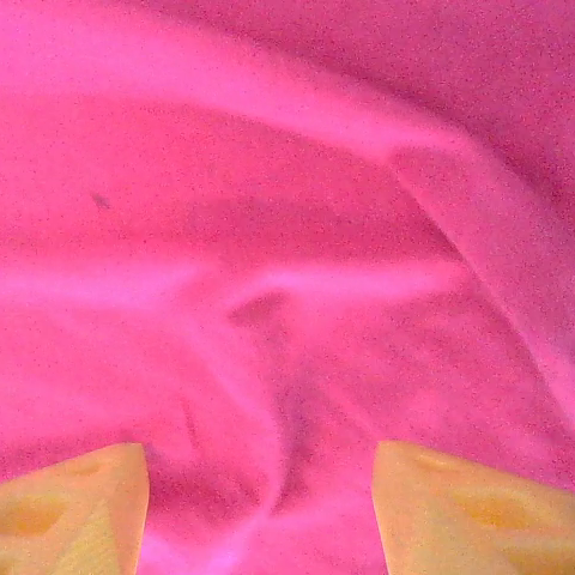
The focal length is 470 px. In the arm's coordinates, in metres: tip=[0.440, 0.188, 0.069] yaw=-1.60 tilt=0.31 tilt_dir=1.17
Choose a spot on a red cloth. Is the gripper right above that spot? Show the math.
Red cloth: pixel (217, 250)
Spot straight below the gripper: (307, 348)
Offset right in the image ≈ -0.027 m
Offset up in the image ≈ 0.029 m
Image right, in the arm's axes = (cos(yaw), sin(yaw)) = (cos(-1.60), sin(-1.60)) = (-0.029, -1.000)
Image up, in the arm's axes = (-sin(yaw), cos(yaw)) = (1.000, -0.029)
Move = offset right × image right + offset up × image up = -0.027 × (-0.029, -1.000) + 0.029 × (1.000, -0.029) = (0.030, 0.026) m
New position = tip + move = (0.440, 0.188) + (0.030, 0.026) = (0.470, 0.214) m
Length of the move = √(0.030² + 0.026²) = 0.040 m
Lined up (within 0.02 m)? 0.040 ≥ 0.02, so no
